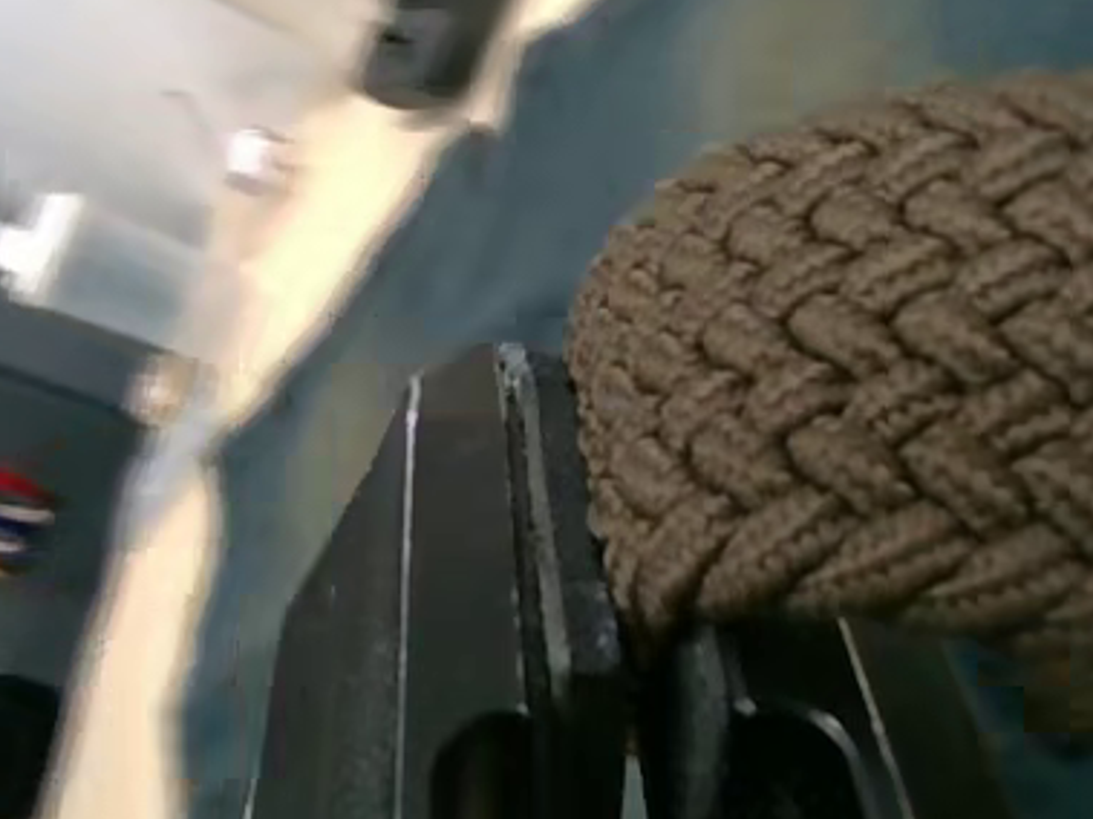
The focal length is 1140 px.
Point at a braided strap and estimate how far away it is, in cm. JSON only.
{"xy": [1039, 364], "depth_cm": 5.6}
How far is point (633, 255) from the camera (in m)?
0.07
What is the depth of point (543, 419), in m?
0.07
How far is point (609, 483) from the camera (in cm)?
6.6
